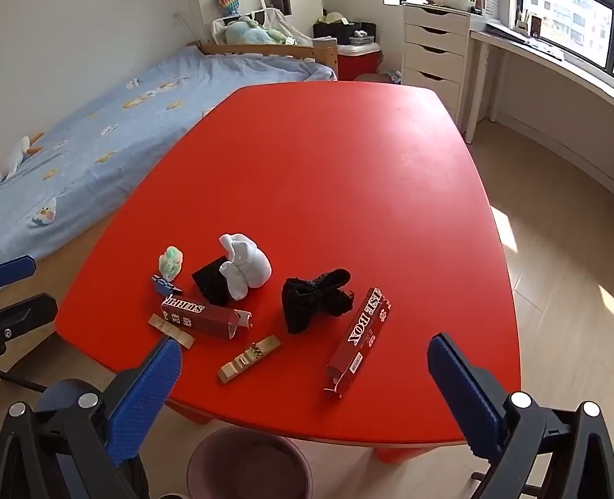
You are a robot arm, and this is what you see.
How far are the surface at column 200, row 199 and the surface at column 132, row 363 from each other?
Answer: About 23.7 centimetres
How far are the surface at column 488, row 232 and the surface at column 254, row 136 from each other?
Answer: About 40.2 centimetres
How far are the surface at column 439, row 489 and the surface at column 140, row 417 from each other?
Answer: About 70.8 centimetres
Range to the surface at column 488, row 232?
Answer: About 30.1 centimetres
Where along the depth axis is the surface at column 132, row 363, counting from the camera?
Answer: About 23.3 centimetres
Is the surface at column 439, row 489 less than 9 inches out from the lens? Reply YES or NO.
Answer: NO
